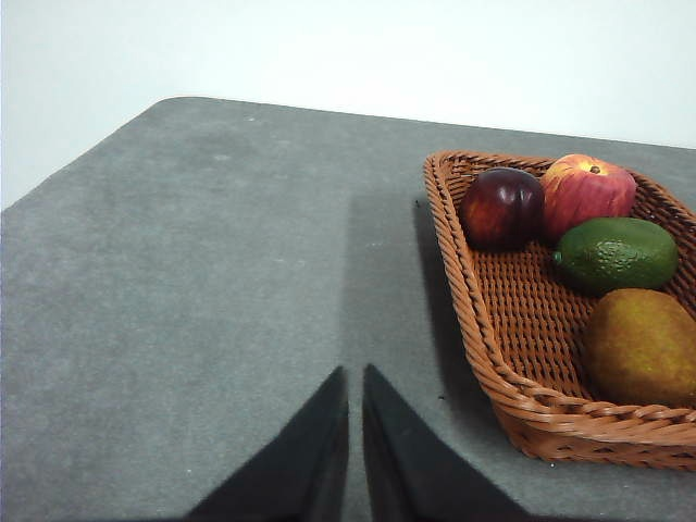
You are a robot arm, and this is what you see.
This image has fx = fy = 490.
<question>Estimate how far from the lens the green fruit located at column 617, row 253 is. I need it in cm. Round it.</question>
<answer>32 cm</answer>
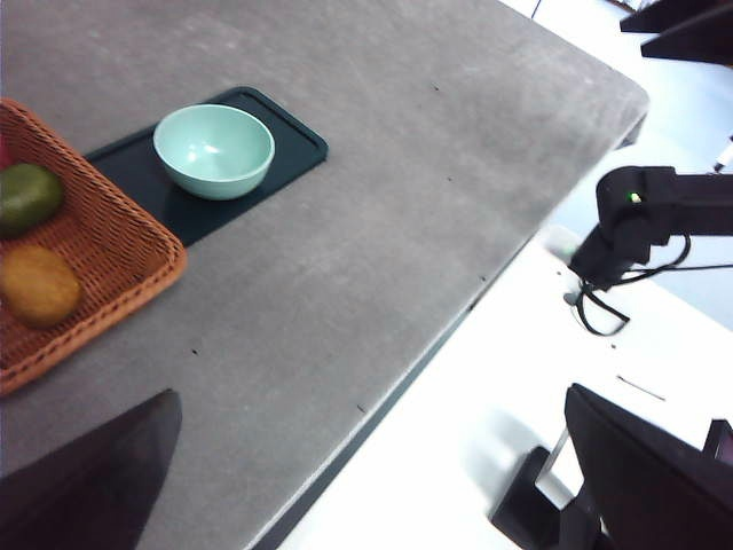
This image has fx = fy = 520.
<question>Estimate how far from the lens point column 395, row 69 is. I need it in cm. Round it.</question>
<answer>81 cm</answer>
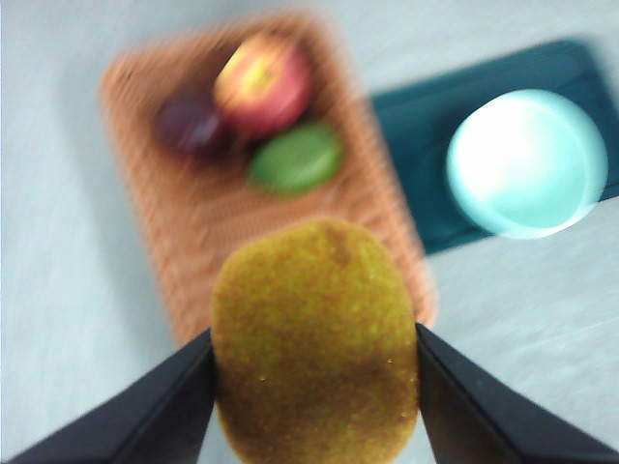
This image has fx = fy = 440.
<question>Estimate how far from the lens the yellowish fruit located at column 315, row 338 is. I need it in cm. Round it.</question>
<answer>10 cm</answer>
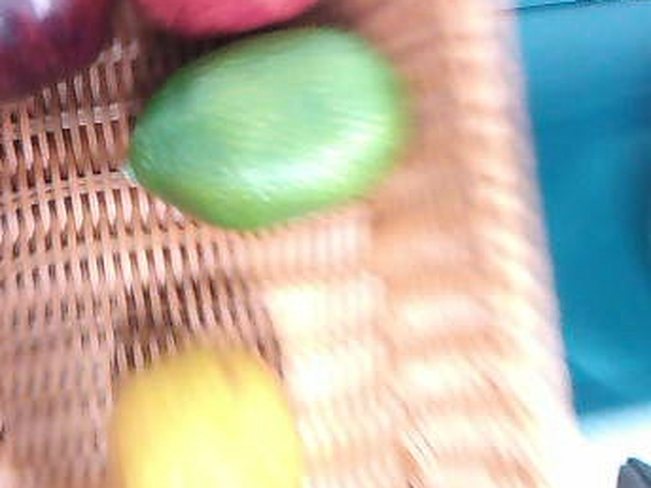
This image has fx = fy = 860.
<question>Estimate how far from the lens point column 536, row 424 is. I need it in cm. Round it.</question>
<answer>25 cm</answer>
